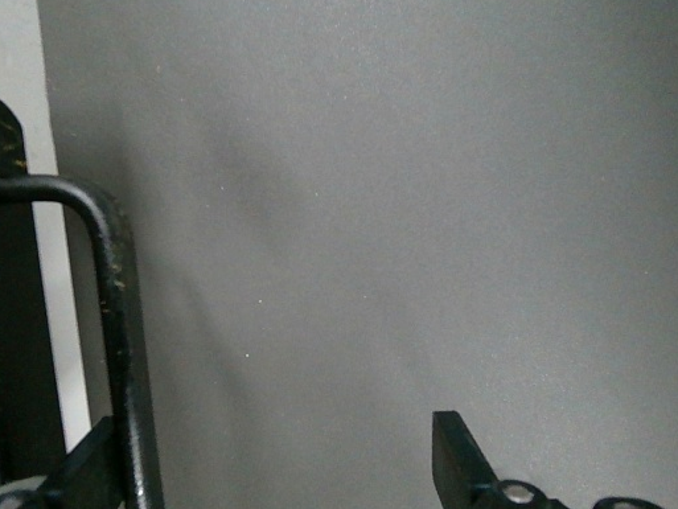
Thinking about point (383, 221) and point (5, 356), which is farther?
point (383, 221)

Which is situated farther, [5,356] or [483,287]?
[483,287]

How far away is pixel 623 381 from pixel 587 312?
4.7 cm

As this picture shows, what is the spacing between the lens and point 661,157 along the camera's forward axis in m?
0.281

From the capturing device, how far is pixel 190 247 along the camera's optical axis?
0.283 metres

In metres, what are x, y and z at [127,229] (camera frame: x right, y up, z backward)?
(-0.057, 0.007, -0.136)

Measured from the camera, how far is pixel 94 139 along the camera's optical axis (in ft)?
0.899

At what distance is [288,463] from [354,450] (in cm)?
4.0

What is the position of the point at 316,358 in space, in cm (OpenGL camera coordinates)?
(-1.3, -6.0, -29.3)

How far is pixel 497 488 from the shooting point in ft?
0.365

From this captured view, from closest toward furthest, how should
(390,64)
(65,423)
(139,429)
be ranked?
(139,429) < (65,423) < (390,64)

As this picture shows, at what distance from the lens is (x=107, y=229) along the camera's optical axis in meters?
0.129

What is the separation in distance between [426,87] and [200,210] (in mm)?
139

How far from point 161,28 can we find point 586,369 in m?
0.301

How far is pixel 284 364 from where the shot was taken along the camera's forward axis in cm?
29.3

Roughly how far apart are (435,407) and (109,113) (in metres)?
0.246

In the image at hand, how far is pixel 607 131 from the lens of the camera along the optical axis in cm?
27.9

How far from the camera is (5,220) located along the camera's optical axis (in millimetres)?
144

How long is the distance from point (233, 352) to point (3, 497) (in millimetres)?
189

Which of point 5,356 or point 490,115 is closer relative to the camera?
point 5,356

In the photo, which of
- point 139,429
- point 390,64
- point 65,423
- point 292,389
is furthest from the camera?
point 292,389

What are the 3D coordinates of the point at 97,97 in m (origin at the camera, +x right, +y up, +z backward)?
(-0.131, 0.085, -0.271)

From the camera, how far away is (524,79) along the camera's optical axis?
27.4cm
